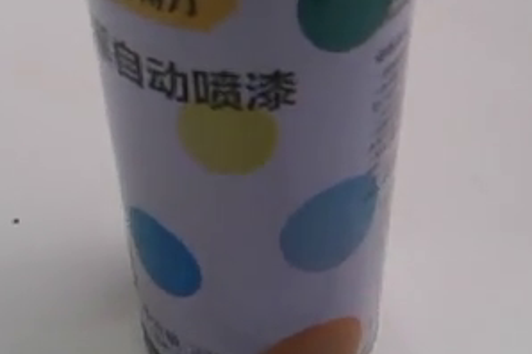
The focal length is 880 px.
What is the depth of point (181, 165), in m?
0.15
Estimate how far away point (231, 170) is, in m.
0.15
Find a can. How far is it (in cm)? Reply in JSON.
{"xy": [243, 88], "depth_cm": 13.9}
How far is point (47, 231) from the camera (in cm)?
24.8
